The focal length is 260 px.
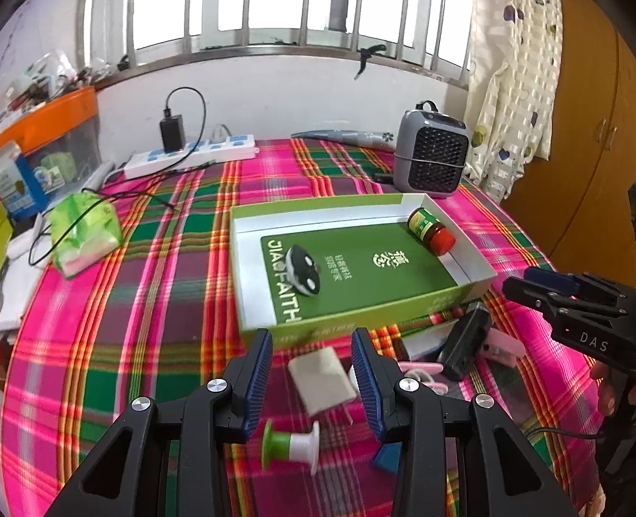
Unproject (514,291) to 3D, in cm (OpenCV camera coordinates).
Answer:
(14.9, 2.3, 15.5)

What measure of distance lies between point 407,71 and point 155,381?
84.5cm

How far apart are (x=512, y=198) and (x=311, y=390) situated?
117.0cm

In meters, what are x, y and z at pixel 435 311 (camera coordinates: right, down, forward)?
(0.106, 0.047, 0.214)

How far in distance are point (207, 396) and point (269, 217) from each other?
221 mm

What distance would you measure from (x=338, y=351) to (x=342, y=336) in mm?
13

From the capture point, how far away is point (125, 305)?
0.627 feet

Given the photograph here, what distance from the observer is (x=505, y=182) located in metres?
0.804

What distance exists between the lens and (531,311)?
224mm

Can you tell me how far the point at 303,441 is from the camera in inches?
4.64

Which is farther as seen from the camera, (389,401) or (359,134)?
(359,134)

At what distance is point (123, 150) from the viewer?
18.94 inches

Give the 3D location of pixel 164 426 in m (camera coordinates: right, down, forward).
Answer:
(-0.047, 0.052, 0.058)

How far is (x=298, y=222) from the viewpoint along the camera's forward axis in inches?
11.20

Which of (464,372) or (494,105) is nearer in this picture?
(464,372)

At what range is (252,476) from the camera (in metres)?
0.114

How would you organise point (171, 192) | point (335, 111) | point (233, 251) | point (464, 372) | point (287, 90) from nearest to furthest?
point (464, 372) < point (233, 251) < point (171, 192) < point (287, 90) < point (335, 111)

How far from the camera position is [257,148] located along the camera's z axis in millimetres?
457

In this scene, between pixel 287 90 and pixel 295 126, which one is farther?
pixel 295 126

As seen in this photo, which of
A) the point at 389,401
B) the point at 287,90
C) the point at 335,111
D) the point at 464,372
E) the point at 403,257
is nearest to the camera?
the point at 389,401

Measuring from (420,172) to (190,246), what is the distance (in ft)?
1.025

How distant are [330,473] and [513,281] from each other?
185mm

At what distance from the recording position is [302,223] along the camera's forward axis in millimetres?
286
